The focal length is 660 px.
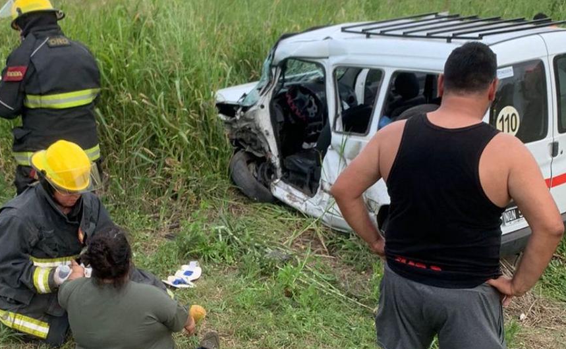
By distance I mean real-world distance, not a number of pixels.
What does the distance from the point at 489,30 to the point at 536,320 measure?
6.28 feet

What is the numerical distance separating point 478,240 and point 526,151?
344 mm

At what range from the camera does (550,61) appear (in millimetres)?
4331

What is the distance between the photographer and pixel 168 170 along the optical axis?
5.56 m

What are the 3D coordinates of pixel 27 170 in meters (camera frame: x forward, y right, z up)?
(4.27, -1.69, 0.03)

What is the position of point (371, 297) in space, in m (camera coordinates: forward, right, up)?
(4.28, 0.57, -0.80)

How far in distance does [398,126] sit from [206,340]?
1.71 metres

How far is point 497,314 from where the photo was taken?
2.44m

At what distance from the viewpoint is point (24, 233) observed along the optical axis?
10.6ft

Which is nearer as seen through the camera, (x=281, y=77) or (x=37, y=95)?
(x=37, y=95)

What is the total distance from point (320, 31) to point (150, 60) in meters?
1.50

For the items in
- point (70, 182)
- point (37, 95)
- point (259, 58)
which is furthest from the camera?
point (259, 58)

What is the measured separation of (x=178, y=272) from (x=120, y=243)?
5.70 ft

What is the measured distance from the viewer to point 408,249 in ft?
7.97

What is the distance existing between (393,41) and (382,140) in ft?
7.65

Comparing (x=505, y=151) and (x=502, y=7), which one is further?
(x=502, y=7)

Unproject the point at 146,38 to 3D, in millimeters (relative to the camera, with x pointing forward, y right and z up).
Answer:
(6005, -1248, 1244)

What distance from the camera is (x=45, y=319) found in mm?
3450

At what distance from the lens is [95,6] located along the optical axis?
22.4 feet

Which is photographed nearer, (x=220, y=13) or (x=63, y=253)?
(x=63, y=253)

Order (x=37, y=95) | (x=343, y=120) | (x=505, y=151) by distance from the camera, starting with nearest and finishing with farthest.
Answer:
(x=505, y=151)
(x=37, y=95)
(x=343, y=120)

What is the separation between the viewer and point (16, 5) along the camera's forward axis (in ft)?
13.4

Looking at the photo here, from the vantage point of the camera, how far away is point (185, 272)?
14.9ft
